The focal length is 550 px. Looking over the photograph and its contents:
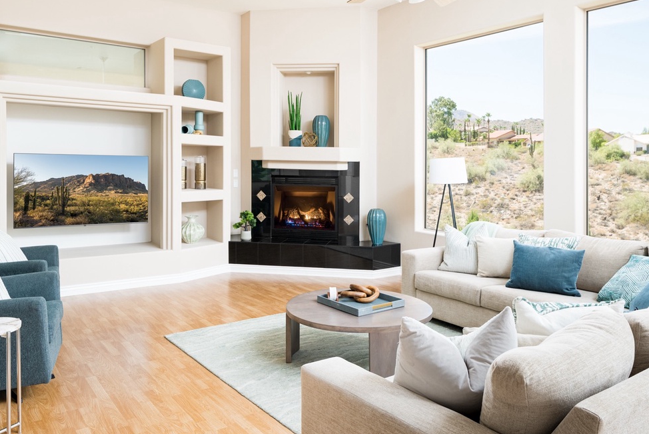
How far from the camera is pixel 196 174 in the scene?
6369 millimetres

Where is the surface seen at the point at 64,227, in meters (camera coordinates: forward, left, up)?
(5.70, 2.76, -0.11)

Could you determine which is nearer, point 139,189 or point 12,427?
point 12,427

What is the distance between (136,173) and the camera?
19.4ft

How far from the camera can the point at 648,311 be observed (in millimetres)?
1787

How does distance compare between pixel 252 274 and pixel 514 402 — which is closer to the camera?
pixel 514 402

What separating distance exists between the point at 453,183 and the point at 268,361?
9.38 ft

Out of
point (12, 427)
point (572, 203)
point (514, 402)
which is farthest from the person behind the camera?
point (572, 203)

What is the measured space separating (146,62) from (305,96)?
1967mm

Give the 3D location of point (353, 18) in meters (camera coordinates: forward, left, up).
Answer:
(6.48, -0.34, 2.37)

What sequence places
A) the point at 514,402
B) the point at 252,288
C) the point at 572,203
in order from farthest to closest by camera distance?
the point at 252,288
the point at 572,203
the point at 514,402

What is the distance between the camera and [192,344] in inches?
151

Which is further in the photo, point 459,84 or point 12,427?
point 459,84

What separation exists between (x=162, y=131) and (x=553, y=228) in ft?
13.3

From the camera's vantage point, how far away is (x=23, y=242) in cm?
545

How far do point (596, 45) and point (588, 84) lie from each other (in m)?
0.32

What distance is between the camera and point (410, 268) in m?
4.57

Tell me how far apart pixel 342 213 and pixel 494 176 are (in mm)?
1866

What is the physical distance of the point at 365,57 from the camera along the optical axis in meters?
6.63

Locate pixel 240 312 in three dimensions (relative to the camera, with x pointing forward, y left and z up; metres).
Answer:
(4.72, 0.73, -0.82)

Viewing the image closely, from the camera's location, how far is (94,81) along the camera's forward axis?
5750mm

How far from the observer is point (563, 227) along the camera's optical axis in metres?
4.89

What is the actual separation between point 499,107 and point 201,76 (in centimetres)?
347
